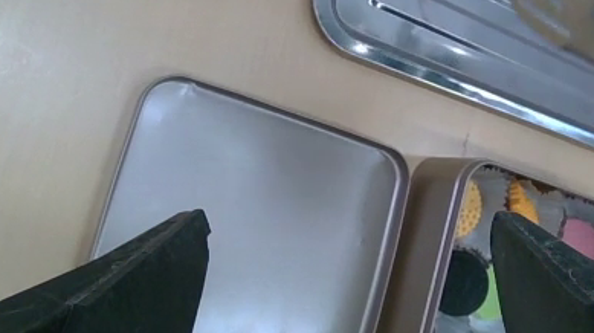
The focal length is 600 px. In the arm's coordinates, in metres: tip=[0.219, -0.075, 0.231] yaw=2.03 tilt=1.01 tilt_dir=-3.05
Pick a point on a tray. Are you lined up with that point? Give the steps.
Tray: pixel (301, 196)
Where the gripper would land, going straight down: (172, 194)
Gap right in the image ≈ 0.080 m
Gap up in the image ≈ -0.003 m
Image right, in the arm's axes = (cos(yaw), sin(yaw)) = (cos(2.03), sin(2.03)) = (-0.443, 0.896)
Image up, in the arm's axes = (-sin(yaw), cos(yaw)) = (-0.896, -0.443)
Move = gap right × image right + gap up × image up = 0.080 × (-0.443, 0.896) + (-0.003) × (-0.896, -0.443) = (-0.033, 0.073) m
Target = tip + move = (0.219, -0.075) + (-0.033, 0.073) = (0.186, -0.002) m
Length of the move = √((-0.033)² + 0.073²) = 0.080 m
Lined up (within 0.02 m)? 0.080 ≥ 0.02, so no
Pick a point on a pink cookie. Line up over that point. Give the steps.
Pink cookie: pixel (579, 234)
Where the gripper would land, going straight down: (172, 194)
Gap right in the image ≈ 0.311 m
Gap up in the image ≈ -0.040 m
Image right, in the arm's axes = (cos(yaw), sin(yaw)) = (cos(2.03), sin(2.03)) = (-0.443, 0.896)
Image up, in the arm's axes = (-sin(yaw), cos(yaw)) = (-0.896, -0.443)
Move = gap right × image right + gap up × image up = 0.311 × (-0.443, 0.896) + (-0.040) × (-0.896, -0.443) = (-0.102, 0.296) m
Target = tip + move = (0.219, -0.075) + (-0.102, 0.296) = (0.117, 0.221) m
Length of the move = √((-0.102)² + 0.296²) = 0.313 m
Lined up before the move (within 0.02 m)? 0.313 ≥ 0.02, so no
